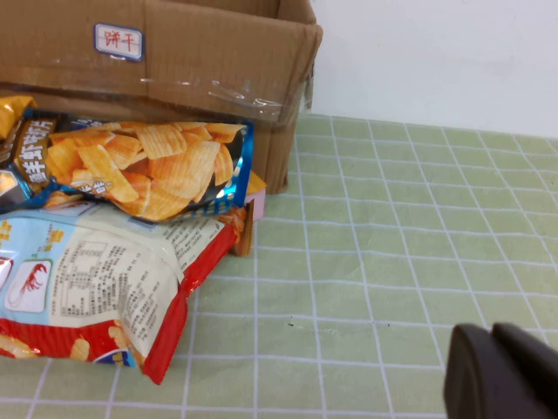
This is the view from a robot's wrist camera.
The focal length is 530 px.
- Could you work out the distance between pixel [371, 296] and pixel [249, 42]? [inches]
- Roughly 9.3 in
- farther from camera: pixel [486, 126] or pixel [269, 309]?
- Pixel [486, 126]
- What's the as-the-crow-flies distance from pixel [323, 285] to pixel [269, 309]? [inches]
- Roughly 2.3 in
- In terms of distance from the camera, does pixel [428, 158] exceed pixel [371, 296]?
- Yes
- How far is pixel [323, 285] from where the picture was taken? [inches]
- Roughly 18.2 in
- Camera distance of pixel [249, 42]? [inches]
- Roughly 16.6 in
